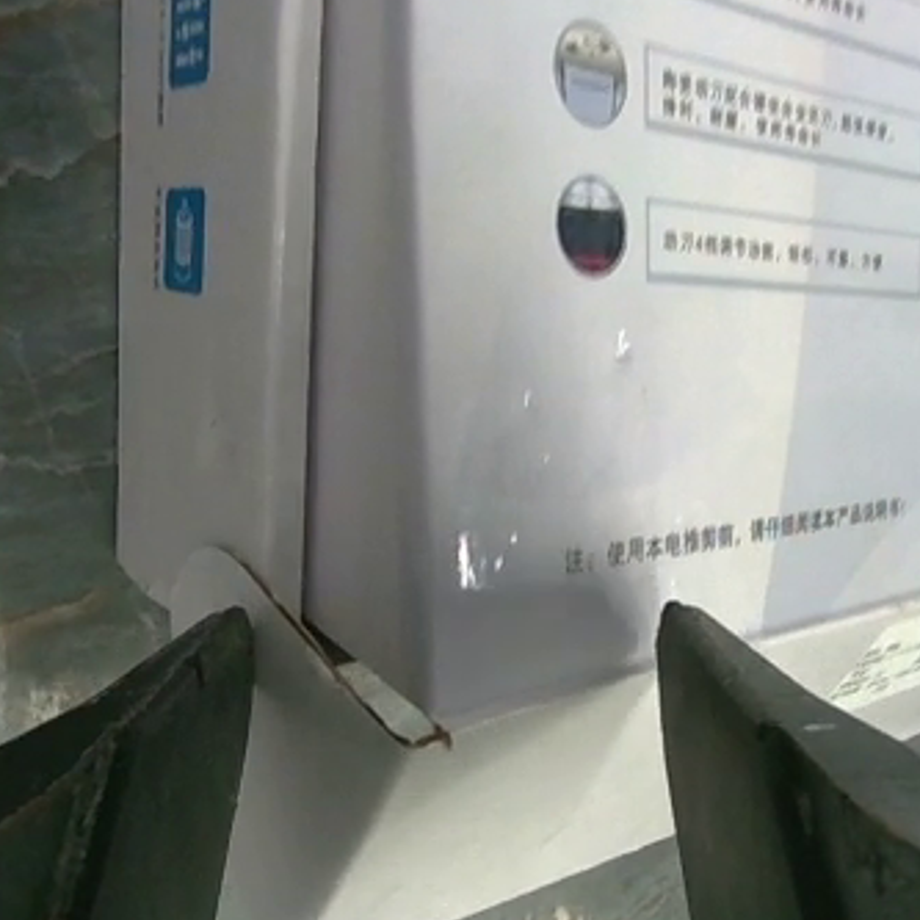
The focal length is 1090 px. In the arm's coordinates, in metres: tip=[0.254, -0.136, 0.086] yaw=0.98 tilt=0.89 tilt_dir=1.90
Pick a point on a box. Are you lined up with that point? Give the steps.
Box: at (625, 230)
Going straight down, the gripper lands at: (453, 625)
Gap right in the picture ≈ 0.026 m
Gap up in the picture ≈ 0.053 m
Picture right, in the arm's axes = (cos(yaw), sin(yaw)) = (cos(0.98), sin(0.98)) = (0.557, 0.830)
Picture up, in the arm's axes = (-sin(yaw), cos(yaw)) = (-0.830, 0.557)
Move = gap right × picture right + gap up × picture up = 0.026 × (0.557, 0.830) + 0.053 × (-0.830, 0.557) = (-0.030, 0.051) m
Goal = tip + move = (0.254, -0.136) + (-0.030, 0.051) = (0.224, -0.085) m
Length of the move = √((-0.030)² + 0.051²) = 0.059 m
Lined up (within 0.02 m)? 0.059 ≥ 0.02, so no
